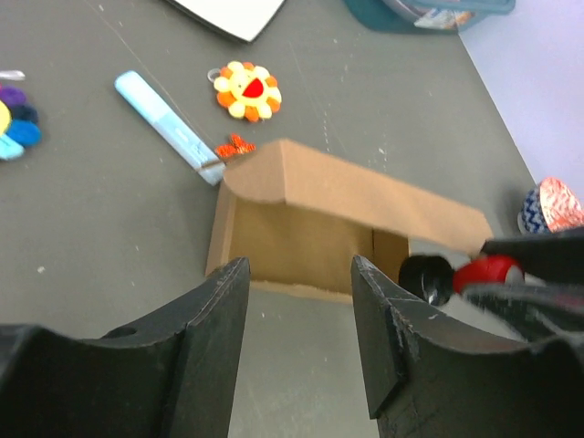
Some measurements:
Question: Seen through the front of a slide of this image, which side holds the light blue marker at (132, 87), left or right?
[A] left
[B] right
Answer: [A]

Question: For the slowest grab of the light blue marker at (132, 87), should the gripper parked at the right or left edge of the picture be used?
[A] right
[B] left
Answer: [A]

